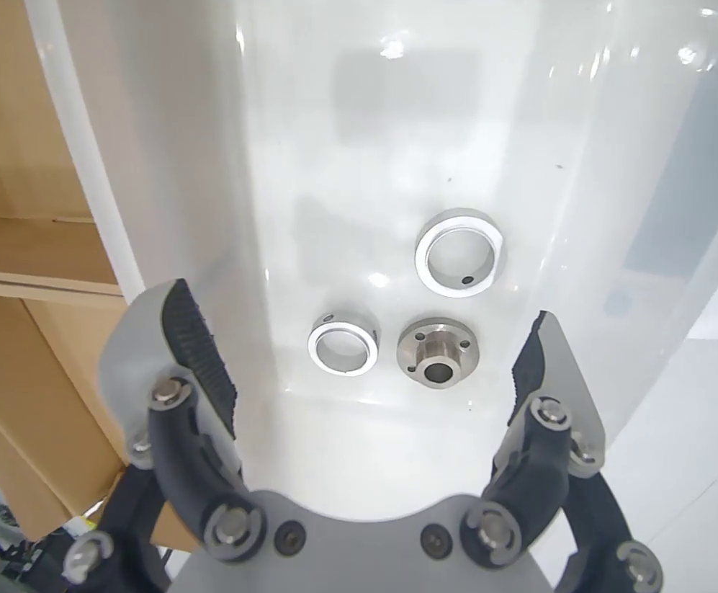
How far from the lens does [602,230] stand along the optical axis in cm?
18.5

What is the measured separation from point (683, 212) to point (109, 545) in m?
0.176

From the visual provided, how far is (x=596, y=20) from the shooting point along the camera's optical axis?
13.9 cm

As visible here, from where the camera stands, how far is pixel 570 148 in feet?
0.547

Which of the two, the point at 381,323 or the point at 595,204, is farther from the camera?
the point at 381,323

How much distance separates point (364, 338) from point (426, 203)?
3.71 inches

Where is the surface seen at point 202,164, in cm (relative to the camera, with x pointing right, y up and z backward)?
(-7.3, 6.1, -15.8)

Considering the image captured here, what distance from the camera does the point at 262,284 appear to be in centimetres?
23.1

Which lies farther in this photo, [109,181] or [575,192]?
[575,192]

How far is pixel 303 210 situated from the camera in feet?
0.662

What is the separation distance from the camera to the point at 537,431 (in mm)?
76

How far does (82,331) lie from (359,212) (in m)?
0.264

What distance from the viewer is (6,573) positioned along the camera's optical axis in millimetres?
2224

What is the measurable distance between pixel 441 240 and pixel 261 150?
0.367ft

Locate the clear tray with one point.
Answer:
(402, 52)

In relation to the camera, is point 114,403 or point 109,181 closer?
point 114,403

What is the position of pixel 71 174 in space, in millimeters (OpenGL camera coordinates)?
(-183, 77, -211)

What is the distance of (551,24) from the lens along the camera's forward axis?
0.143 meters
